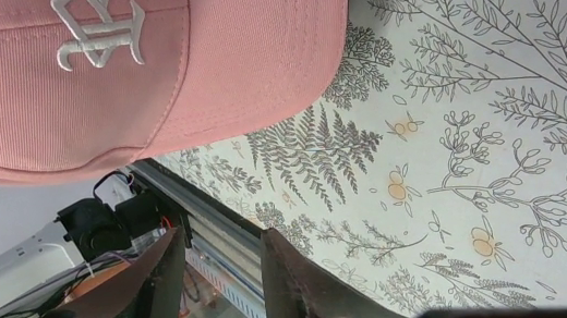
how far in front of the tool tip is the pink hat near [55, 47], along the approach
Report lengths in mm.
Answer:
69
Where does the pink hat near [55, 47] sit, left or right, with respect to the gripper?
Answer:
left
